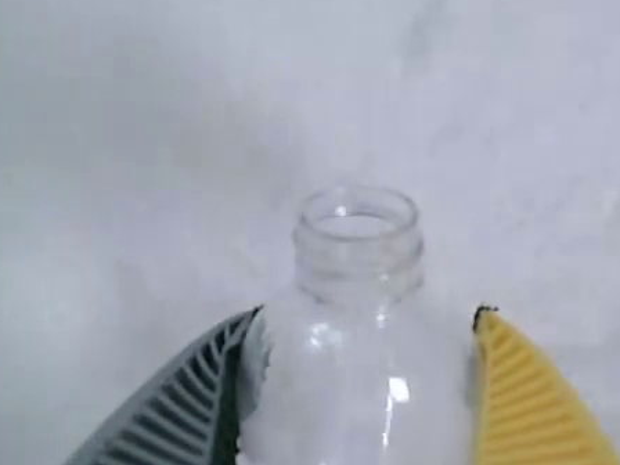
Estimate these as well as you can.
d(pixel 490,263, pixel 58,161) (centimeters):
12.8
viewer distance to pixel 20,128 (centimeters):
18.3
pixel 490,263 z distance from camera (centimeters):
17.8
